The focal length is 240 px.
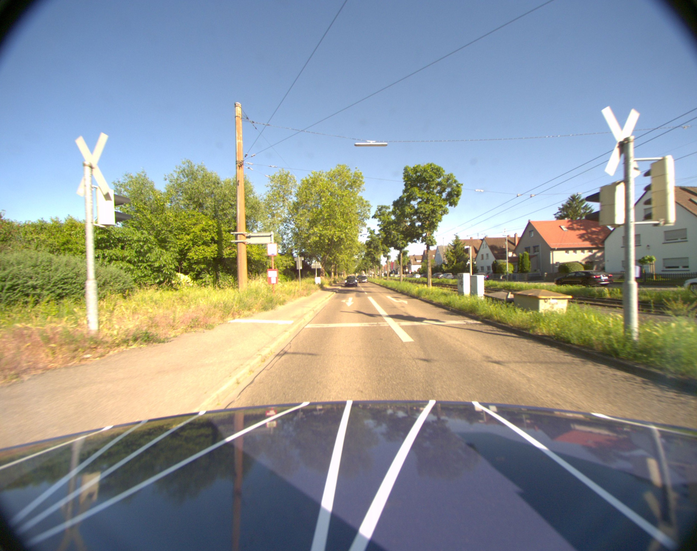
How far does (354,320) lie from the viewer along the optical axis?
9.23 m

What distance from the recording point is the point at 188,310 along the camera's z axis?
8.50 meters

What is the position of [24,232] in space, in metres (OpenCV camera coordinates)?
(-14.81, -2.08, 11.12)

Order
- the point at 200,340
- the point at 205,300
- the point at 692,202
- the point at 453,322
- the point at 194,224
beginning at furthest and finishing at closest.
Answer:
the point at 692,202, the point at 194,224, the point at 205,300, the point at 453,322, the point at 200,340

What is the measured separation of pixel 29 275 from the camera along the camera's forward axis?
7.34 metres

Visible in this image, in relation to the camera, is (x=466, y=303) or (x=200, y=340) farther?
(x=466, y=303)

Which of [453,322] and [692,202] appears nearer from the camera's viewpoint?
[453,322]

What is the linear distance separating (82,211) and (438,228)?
15418mm

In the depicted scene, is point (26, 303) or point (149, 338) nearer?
point (149, 338)

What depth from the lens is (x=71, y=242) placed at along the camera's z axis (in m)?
12.8

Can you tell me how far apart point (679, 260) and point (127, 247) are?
150 ft

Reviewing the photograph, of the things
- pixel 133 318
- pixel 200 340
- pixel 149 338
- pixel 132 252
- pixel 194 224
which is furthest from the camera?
pixel 194 224

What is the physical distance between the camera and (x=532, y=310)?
7239 mm

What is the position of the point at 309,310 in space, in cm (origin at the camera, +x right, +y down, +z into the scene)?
(-185, 150, 1133)

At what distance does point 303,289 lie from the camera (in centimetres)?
1887

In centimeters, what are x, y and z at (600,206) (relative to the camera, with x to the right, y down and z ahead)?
(472, -136, 461)

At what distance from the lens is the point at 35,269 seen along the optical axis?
301 inches

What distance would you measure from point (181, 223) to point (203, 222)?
1423mm

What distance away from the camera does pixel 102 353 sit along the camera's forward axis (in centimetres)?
437

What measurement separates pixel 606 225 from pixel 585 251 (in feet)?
148

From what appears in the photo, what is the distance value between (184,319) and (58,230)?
14334 mm

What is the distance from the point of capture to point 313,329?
7.86m

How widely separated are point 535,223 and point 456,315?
139ft
